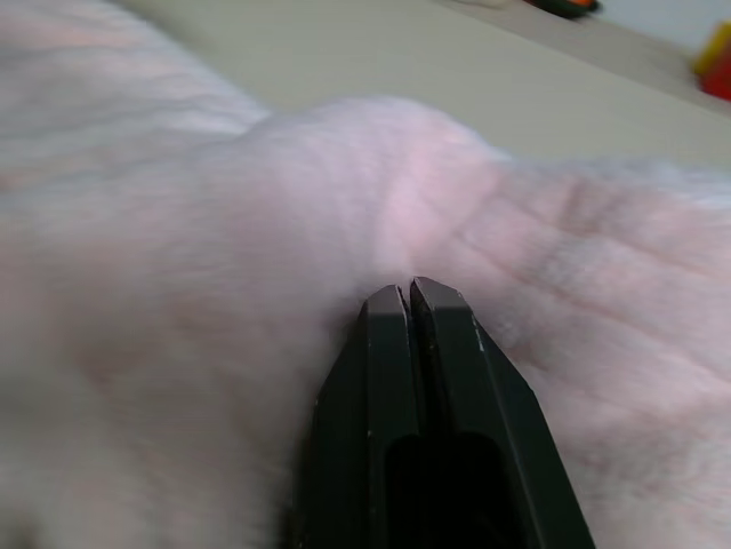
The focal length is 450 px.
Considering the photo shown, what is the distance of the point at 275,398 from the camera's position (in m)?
0.071

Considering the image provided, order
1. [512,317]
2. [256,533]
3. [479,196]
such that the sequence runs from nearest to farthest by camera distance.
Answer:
[256,533]
[512,317]
[479,196]

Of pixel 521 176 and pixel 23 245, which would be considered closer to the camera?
pixel 23 245

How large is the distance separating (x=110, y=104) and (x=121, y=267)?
0.075m

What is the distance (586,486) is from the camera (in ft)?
0.216

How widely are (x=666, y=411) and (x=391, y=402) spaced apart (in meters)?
0.043

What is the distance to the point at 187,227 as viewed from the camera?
0.080 meters

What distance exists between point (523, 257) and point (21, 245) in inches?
3.69

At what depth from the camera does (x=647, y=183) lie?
94 mm

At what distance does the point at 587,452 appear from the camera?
0.226 ft

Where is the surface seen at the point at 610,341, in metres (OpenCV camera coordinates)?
(0.043, 0.011, 0.076)

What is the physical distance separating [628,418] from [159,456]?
0.070 meters

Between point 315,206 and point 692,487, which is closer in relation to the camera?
point 692,487

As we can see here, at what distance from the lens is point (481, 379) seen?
6.4 cm

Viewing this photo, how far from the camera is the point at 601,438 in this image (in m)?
0.069

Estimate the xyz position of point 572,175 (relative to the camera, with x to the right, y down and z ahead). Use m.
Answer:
(0.049, -0.023, 0.103)

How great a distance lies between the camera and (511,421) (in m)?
0.061

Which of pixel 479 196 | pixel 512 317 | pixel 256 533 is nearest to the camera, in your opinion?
pixel 256 533

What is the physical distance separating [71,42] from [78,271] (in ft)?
0.396

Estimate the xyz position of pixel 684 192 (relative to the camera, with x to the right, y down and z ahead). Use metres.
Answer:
(0.064, -0.016, 0.089)

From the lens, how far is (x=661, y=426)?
2.64 inches

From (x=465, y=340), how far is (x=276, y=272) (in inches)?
1.39
